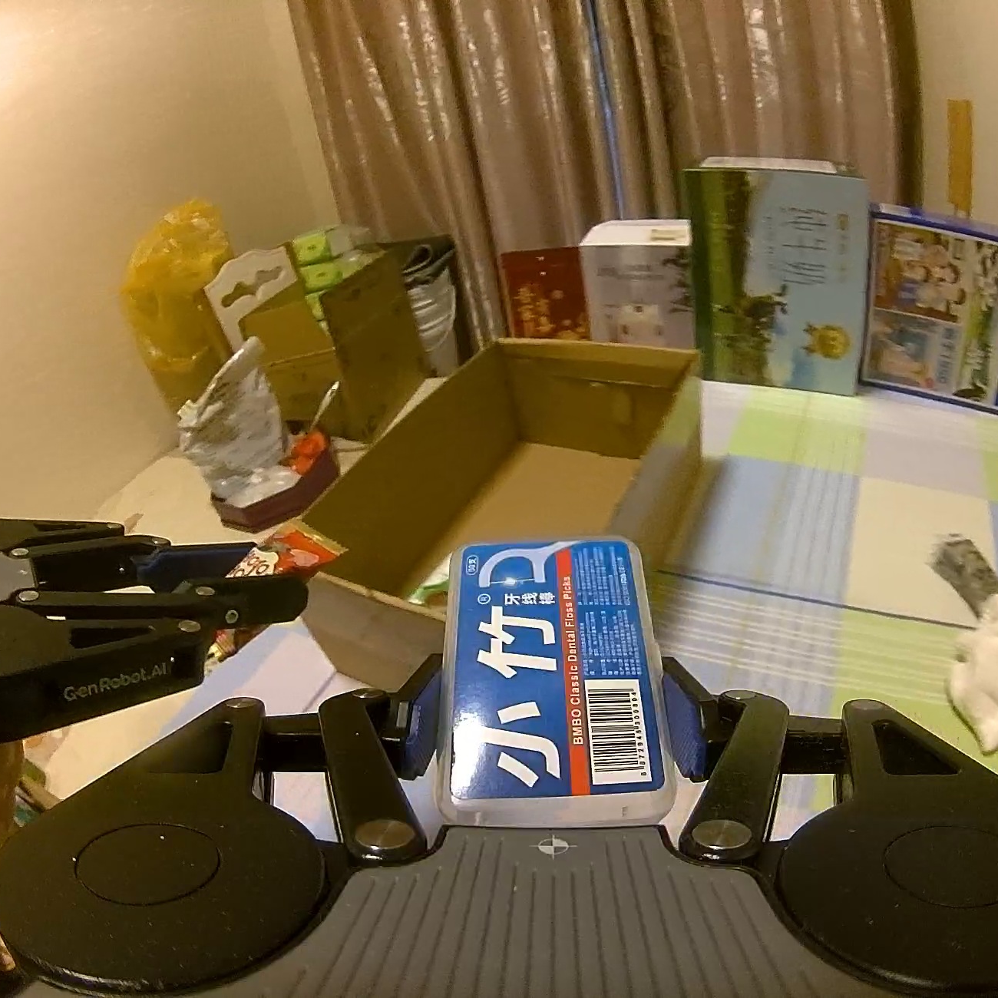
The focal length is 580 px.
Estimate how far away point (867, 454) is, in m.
0.54
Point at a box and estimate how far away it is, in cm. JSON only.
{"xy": [781, 230], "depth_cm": 52.4}
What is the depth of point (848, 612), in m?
0.41
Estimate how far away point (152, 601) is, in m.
0.14
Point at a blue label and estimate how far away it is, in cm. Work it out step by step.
Location: (551, 708)
Edge pixels: (454, 673), (648, 665)
Apparent span = sqrt((648 - 454)^2 + (673 - 665)^2) = 194 px
Physical span: about 4.2 cm
Distance from the camera = focal length * physical span / apparent span = 580 * 4.2 / 194 = 12.6 cm
